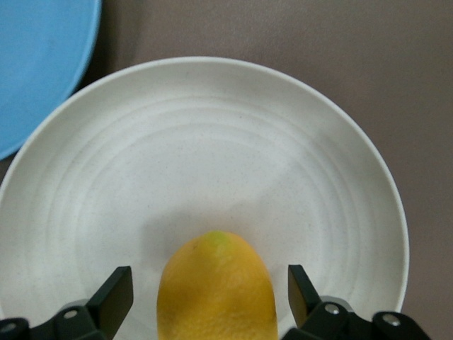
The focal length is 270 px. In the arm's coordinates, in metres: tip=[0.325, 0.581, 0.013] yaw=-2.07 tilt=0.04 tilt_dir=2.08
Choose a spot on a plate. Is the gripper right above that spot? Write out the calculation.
Plate: at (212, 142)
Going straight down, the gripper lands at: (210, 270)
Error right in the image ~ 0.003 m
Error up in the image ~ 0.077 m
Image right, in the arm's axes = (cos(yaw), sin(yaw)) = (cos(-2.07), sin(-2.07)) = (-0.479, -0.878)
Image up, in the arm's axes = (-sin(yaw), cos(yaw)) = (0.878, -0.479)
Move = error right * image right + error up * image up = 0.003 * (-0.479, -0.878) + 0.077 * (0.878, -0.479) = (0.066, -0.040) m
Goal = tip + move = (0.325, 0.581) + (0.066, -0.040) = (0.391, 0.541) m
Length of the move = sqrt(0.066**2 + (-0.040)**2) = 0.077 m
Lined up (within 0.02 m)? 0.077 >= 0.02, so no
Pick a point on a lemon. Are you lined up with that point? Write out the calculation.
Lemon: at (216, 290)
Going straight down, the gripper lands at: (210, 270)
Error right in the image ~ 0.006 m
Error up in the image ~ 0.012 m (measured parallel to the ground, though from here the point appears below the landing spot)
Image right, in the arm's axes = (cos(yaw), sin(yaw)) = (cos(-2.07), sin(-2.07)) = (-0.479, -0.878)
Image up, in the arm's axes = (-sin(yaw), cos(yaw)) = (0.878, -0.479)
Move = error right * image right + error up * image up = 0.006 * (-0.479, -0.878) + 0.012 * (0.878, -0.479) = (0.008, -0.011) m
Goal = tip + move = (0.325, 0.581) + (0.008, -0.011) = (0.333, 0.570) m
Length of the move = sqrt(0.008**2 + (-0.011)**2) = 0.014 m
Lined up (within 0.02 m)? 0.014 < 0.02, so yes
